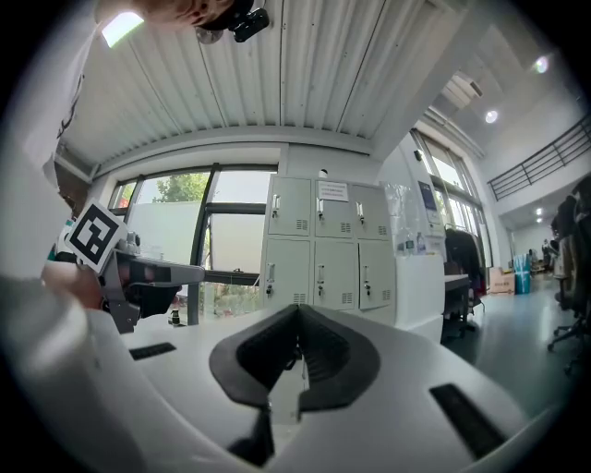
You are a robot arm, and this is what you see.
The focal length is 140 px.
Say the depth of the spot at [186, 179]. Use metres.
1.71 m.
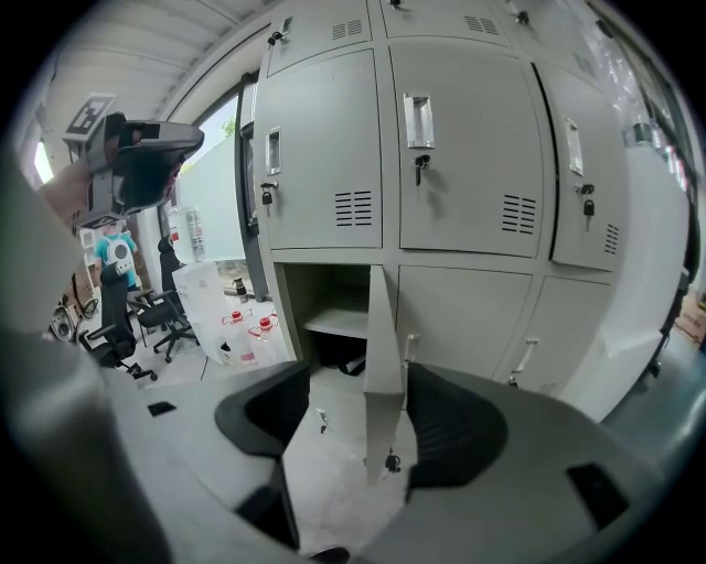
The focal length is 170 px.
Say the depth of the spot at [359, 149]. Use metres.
0.24 m.
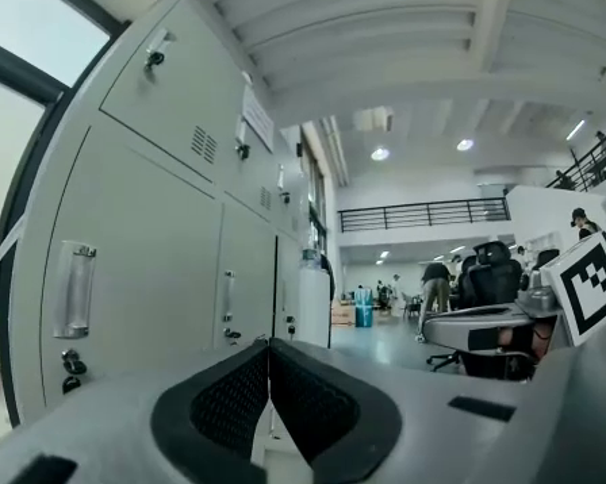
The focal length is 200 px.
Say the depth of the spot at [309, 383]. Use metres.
0.08 m.
